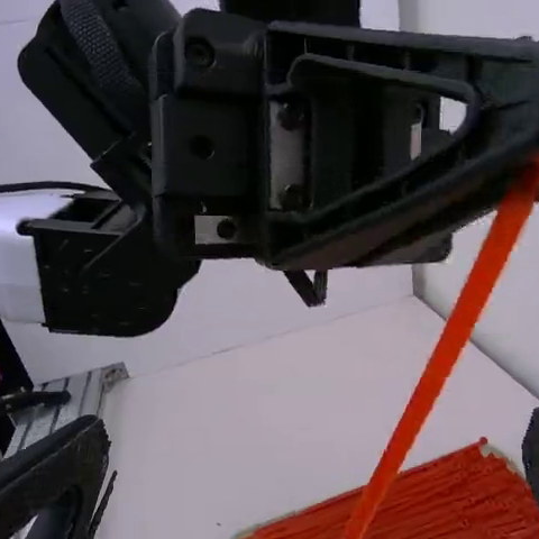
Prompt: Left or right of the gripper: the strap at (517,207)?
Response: right

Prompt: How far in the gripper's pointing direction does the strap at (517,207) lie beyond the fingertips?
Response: around 0.006 meters

